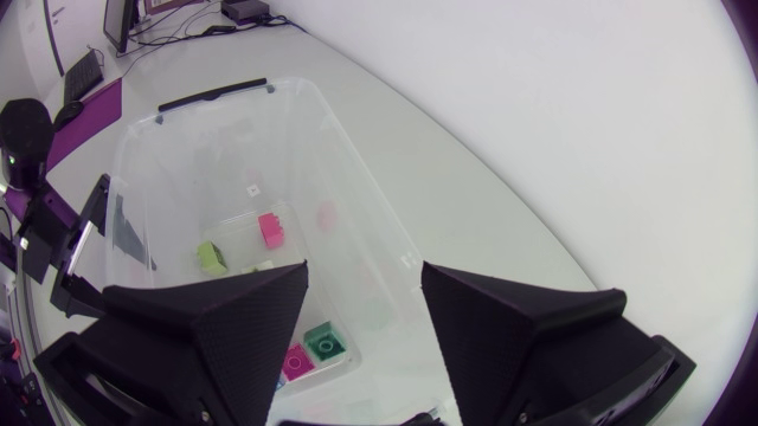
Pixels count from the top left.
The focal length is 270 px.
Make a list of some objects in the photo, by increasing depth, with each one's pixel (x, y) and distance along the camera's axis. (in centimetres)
pink toy block: [296, 363], 22.7 cm
lime green toy block: [323, 341], 24.3 cm
lime green toy block: [212, 262], 25.6 cm
pink toy block: [270, 227], 29.5 cm
clear plastic bin: [270, 174], 29.8 cm

